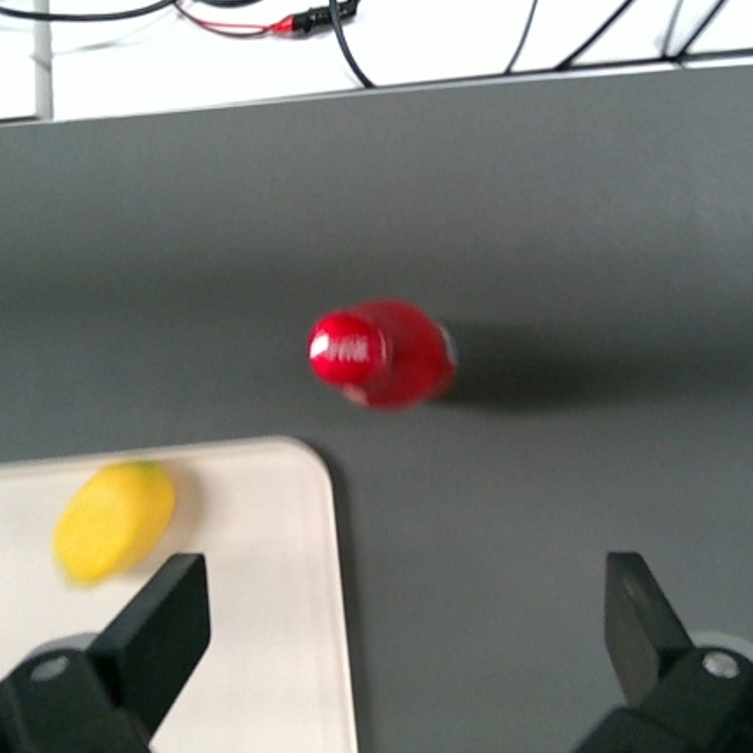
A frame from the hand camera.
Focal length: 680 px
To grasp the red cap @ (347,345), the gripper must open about three centimetres.
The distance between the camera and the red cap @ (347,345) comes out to twenty-five centimetres.
